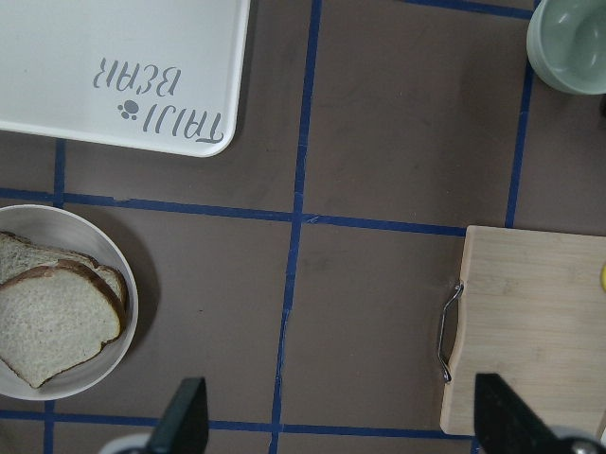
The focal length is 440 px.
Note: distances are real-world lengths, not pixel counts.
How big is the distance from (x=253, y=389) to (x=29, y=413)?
24.3cm

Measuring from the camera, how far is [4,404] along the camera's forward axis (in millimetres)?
469

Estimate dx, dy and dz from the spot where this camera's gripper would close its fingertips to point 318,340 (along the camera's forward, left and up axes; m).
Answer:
(0.325, 0.000, -0.069)

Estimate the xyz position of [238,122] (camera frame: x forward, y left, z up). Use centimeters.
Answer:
(45.4, 7.3, 10.5)

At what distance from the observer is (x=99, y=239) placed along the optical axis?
44.3 centimetres

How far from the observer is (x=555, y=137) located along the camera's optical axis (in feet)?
1.585

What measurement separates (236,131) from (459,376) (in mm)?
363

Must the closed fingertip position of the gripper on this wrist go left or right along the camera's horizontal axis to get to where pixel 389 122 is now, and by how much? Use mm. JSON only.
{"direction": "right", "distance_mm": 75}

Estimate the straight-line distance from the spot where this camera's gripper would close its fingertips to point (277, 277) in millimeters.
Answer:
318

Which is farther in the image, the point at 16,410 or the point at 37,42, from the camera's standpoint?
the point at 16,410

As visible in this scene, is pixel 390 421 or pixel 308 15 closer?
pixel 308 15

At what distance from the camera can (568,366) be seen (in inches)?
19.55

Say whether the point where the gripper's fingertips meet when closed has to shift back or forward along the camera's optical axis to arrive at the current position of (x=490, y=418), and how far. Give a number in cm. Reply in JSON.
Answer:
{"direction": "back", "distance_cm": 2.6}

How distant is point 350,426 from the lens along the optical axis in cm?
49.9

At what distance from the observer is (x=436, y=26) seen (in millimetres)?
460

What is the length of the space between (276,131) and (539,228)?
1.023 feet

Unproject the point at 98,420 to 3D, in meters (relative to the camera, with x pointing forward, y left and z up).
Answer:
(0.477, 0.231, -0.215)

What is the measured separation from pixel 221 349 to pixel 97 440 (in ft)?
0.559

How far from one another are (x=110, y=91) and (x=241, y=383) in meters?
0.337

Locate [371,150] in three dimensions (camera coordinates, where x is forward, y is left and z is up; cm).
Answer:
(46.8, -6.7, 7.8)

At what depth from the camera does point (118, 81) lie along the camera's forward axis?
0.438 meters

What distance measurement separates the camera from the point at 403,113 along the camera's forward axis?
46.7cm

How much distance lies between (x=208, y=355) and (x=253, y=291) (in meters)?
0.085

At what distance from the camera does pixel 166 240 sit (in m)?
0.461
